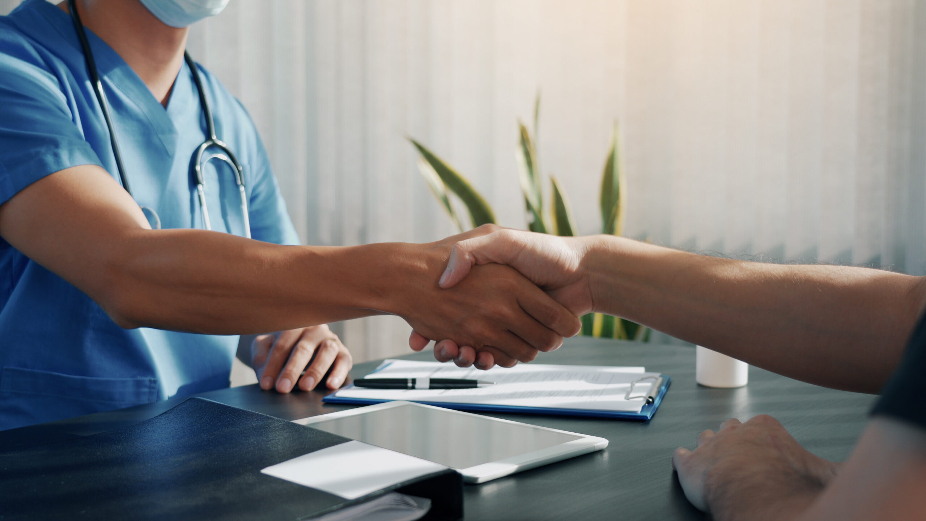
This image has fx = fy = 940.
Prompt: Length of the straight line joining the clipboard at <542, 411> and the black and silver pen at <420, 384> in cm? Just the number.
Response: 13.7

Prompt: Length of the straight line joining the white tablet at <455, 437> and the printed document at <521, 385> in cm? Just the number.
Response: 18.4

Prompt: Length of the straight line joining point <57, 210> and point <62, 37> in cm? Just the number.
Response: 27.2

